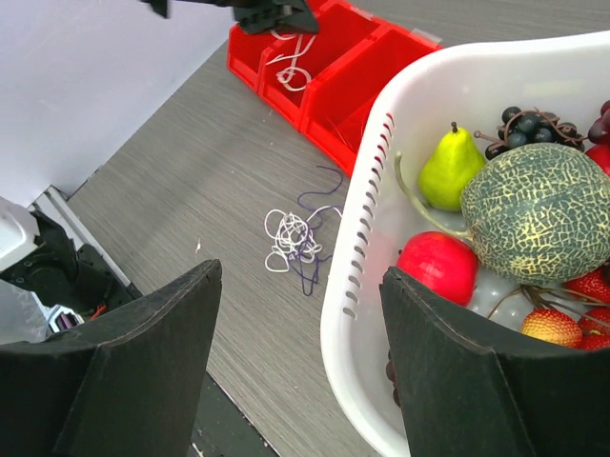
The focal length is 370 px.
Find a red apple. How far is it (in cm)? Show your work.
Position in the image: (435, 257)
Edges: (405, 245), (475, 280)
Size in the image = √((475 - 405)² + (280 - 245)²) = 78 px
Real size ≈ 6.5 cm
Depth = focal length · real size / size in the image = 370 · 6.5 / 78 = 30.8 cm
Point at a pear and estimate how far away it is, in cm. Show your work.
Position in the image: (456, 161)
Edges: (431, 206), (471, 135)
Size in the image = √((471 - 431)² + (206 - 135)²) = 81 px
Real size ≈ 8.1 cm
Depth = focal length · real size / size in the image = 370 · 8.1 / 81 = 37.0 cm
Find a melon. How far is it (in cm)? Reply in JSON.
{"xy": [537, 204], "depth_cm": 26.9}
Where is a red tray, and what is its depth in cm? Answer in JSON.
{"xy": [356, 52], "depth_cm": 47.5}
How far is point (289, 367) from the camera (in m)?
0.398
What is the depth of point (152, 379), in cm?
8.5
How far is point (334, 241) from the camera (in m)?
0.451
